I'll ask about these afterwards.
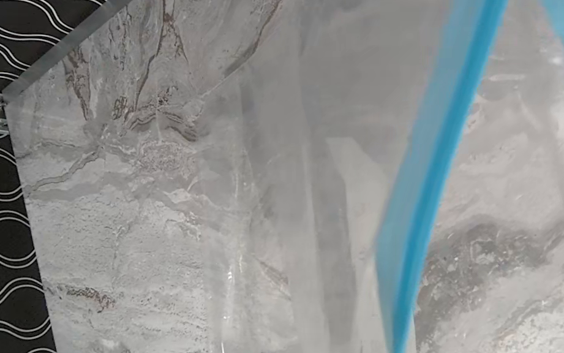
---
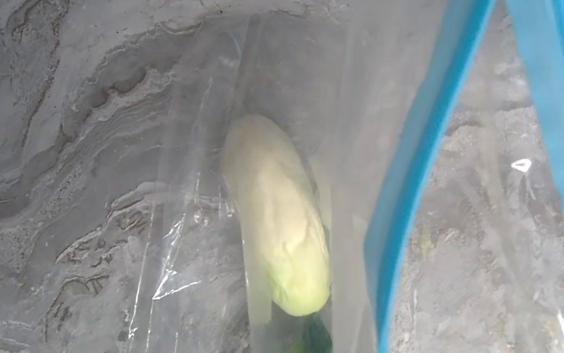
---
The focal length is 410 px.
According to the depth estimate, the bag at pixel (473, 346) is 0.256 metres from the camera.
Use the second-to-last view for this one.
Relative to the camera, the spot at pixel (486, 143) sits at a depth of 0.259 metres.
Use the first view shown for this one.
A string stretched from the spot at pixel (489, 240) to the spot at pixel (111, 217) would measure 0.356 metres.
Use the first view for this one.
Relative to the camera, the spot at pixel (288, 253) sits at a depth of 0.331 metres.
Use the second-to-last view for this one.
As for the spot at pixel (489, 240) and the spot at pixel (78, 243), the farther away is the spot at pixel (78, 243).
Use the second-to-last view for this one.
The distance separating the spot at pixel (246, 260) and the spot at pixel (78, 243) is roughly 0.208 metres.
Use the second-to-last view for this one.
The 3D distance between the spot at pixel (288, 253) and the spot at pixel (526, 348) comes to 0.184 metres.
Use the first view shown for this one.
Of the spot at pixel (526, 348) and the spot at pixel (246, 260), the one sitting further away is the spot at pixel (246, 260).
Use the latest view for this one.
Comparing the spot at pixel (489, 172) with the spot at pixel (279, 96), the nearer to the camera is the spot at pixel (489, 172).
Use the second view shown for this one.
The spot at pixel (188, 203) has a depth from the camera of 0.321 metres.
